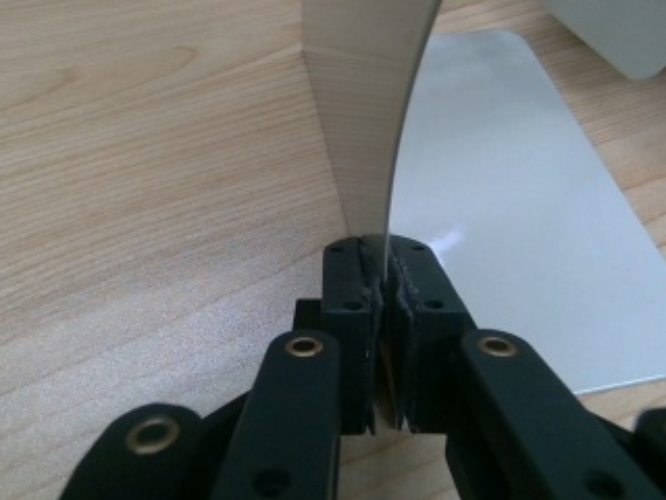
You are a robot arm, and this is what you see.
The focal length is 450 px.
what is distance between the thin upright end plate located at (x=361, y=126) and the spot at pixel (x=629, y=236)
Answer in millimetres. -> 92
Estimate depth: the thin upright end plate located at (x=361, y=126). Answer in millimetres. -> 89
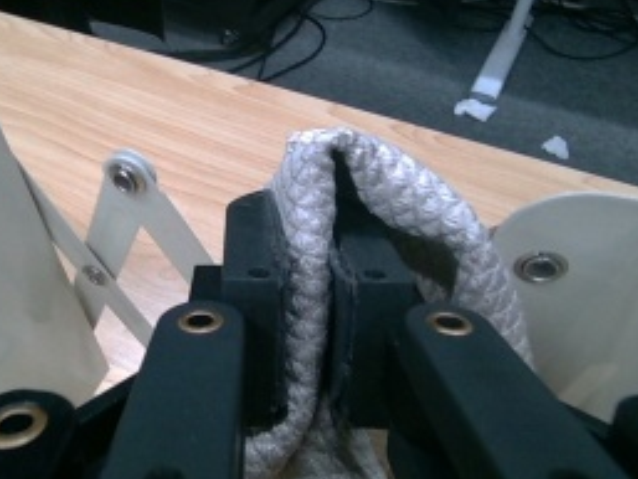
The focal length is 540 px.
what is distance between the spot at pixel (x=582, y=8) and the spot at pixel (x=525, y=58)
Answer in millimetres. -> 348
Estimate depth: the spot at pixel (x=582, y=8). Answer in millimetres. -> 1719
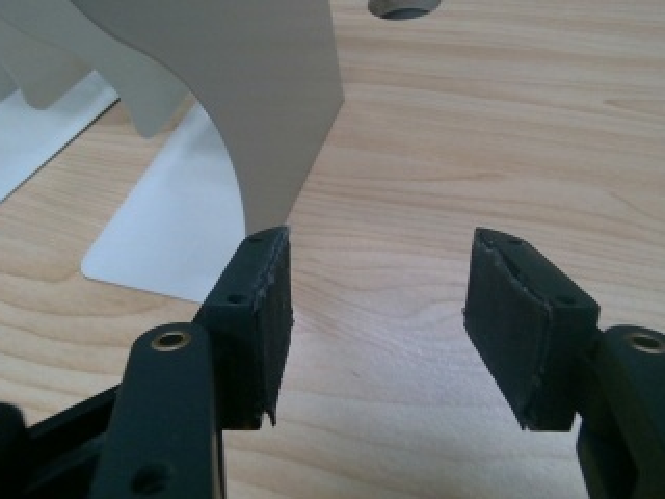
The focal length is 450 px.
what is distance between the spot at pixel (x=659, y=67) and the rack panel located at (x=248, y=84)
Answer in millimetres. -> 211
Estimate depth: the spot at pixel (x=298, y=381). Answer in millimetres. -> 159
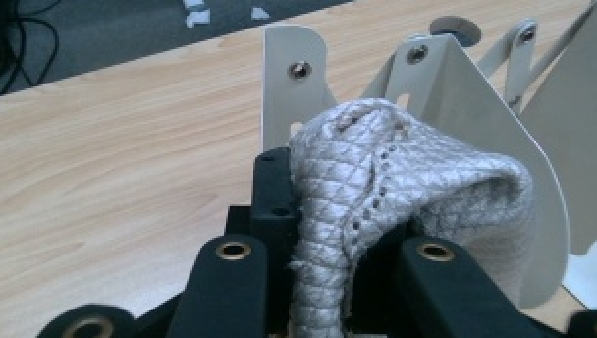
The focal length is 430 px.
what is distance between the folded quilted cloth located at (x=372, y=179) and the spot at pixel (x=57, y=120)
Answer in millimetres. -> 341
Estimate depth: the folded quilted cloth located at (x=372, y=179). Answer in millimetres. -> 86
